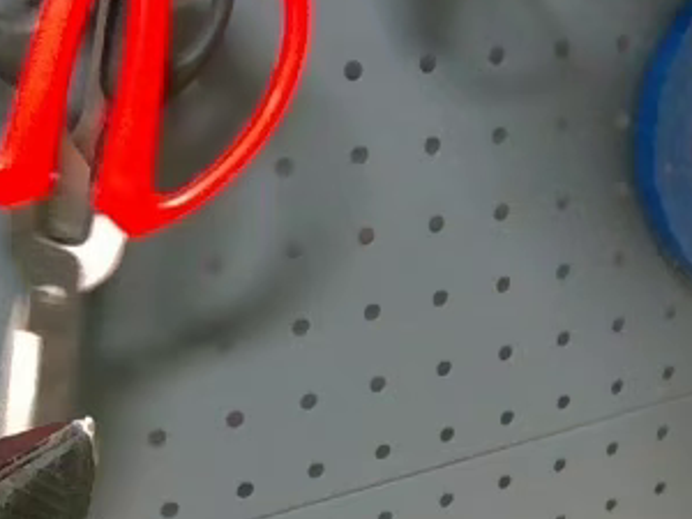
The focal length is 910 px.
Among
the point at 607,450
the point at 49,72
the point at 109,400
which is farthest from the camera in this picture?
the point at 607,450

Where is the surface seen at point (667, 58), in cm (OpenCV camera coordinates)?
(10.4, -6.4, 30.7)

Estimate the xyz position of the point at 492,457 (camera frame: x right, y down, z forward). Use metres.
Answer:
(0.053, 0.073, 0.328)

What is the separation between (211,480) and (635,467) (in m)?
0.178

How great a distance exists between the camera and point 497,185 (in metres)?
0.303

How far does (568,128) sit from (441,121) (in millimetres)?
49

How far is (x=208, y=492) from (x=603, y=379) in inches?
6.13

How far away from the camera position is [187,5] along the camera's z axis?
0.246 m

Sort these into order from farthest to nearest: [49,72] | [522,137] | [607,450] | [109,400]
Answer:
1. [607,450]
2. [522,137]
3. [109,400]
4. [49,72]

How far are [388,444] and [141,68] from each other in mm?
158

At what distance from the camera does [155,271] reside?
0.847 feet

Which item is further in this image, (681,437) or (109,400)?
(681,437)

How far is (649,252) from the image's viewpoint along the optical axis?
1.103ft

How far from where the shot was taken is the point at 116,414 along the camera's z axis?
0.262 meters

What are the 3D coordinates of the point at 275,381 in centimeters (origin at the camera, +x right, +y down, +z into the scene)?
(-2.3, 3.9, 28.3)

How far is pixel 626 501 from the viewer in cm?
36.3

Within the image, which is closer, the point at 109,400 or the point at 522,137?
the point at 109,400

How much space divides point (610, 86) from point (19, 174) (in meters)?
0.197

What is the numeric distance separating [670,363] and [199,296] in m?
0.193

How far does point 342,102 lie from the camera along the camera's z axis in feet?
0.896

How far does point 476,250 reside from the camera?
1.001 feet

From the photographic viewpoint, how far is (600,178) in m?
0.319

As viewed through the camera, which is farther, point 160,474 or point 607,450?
point 607,450
